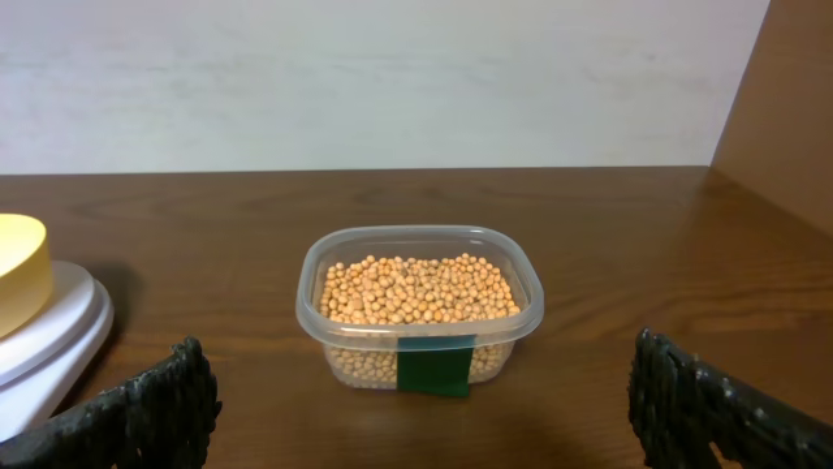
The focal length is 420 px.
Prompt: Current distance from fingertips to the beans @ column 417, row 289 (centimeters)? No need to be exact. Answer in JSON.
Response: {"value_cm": 20}

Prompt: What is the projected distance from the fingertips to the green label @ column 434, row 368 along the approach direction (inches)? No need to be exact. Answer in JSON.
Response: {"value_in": 5}

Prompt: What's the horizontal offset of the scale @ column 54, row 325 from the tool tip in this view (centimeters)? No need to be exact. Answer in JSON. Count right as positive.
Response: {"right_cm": -25}

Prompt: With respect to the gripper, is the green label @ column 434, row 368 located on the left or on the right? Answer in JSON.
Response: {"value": "right"}

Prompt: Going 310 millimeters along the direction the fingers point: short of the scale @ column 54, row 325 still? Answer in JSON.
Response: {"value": false}

